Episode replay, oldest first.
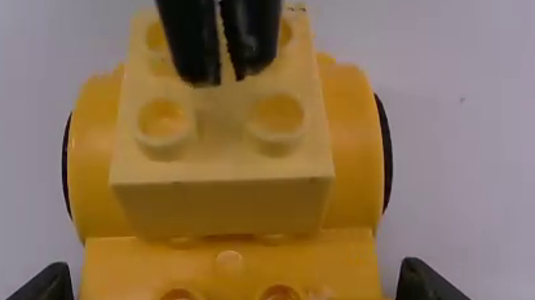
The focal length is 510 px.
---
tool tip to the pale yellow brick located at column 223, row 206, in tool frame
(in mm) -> You'd move 2 mm left, 25 mm up and 7 mm back.
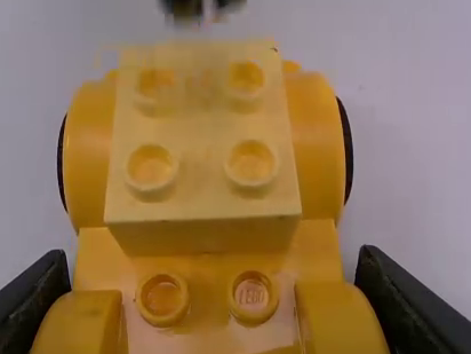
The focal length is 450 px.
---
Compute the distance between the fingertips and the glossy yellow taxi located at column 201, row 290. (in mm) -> 15 mm.
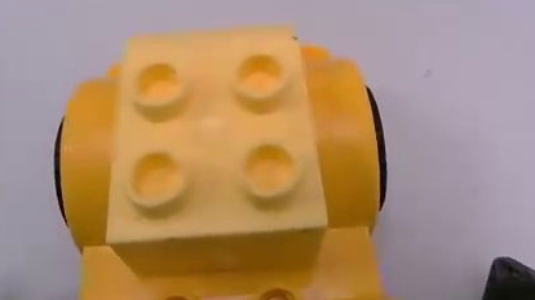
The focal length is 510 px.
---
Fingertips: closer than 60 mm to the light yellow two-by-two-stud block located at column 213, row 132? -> yes
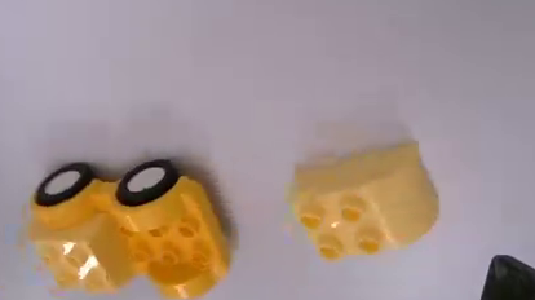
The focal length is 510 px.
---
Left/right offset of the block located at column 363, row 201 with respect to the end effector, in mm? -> Should be 44 mm right.
